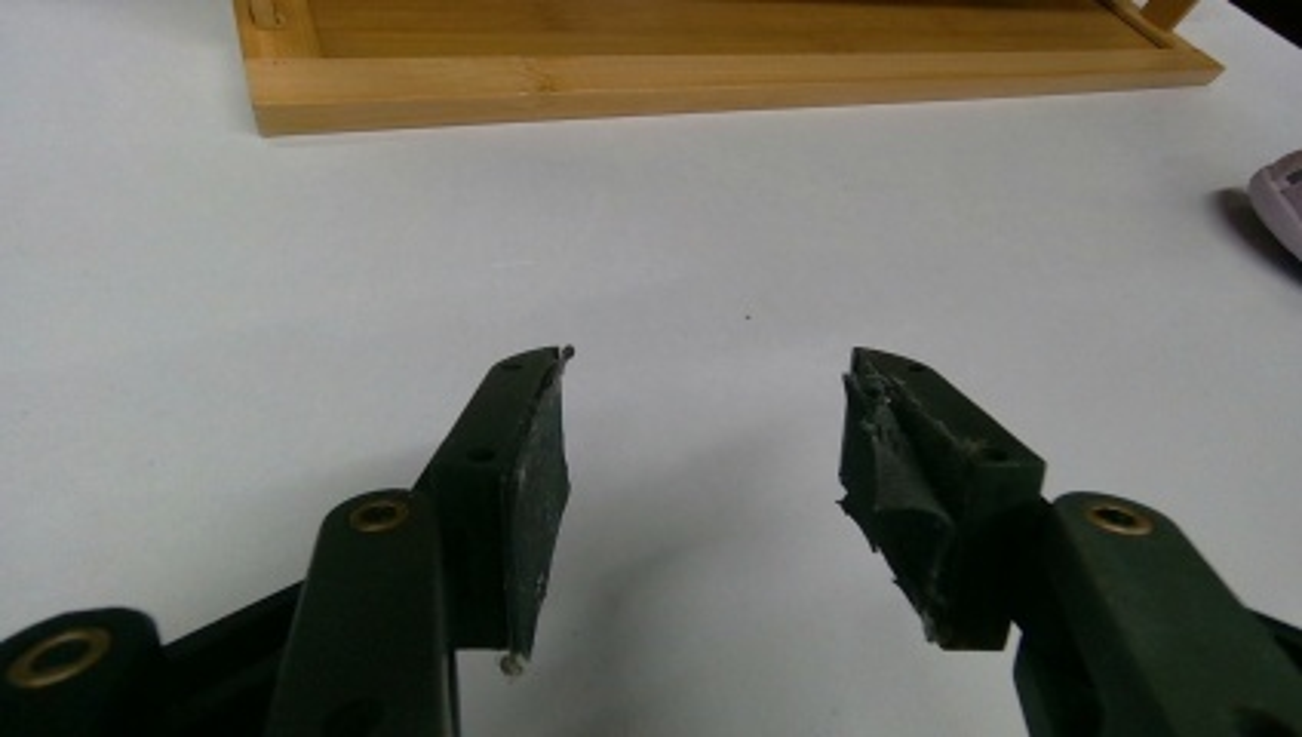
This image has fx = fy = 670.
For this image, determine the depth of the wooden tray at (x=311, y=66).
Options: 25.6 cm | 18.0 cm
18.0 cm
